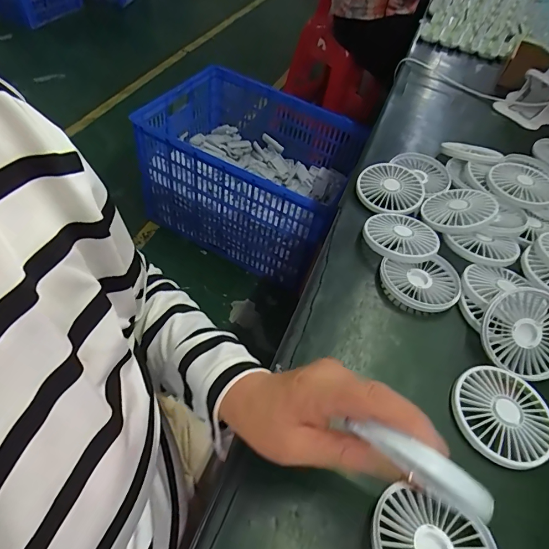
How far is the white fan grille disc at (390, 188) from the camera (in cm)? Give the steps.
Endpoints: (355, 188), (424, 188)
Actual size ≈ 9.1 cm
Size in pixels = 424 - 355 = 69 px
Focal length ≈ 390 px
Depth = focal length × actual size / size in pixels = 390 × 9.1 / 69 = 51.4 cm
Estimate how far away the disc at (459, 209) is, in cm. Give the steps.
Endpoints: (420, 211), (498, 211)
Actual size ≈ 9.9 cm
Size in pixels = 498 - 420 = 78 px
Depth = focal length × actual size / size in pixels = 390 × 9.9 / 78 = 49.5 cm
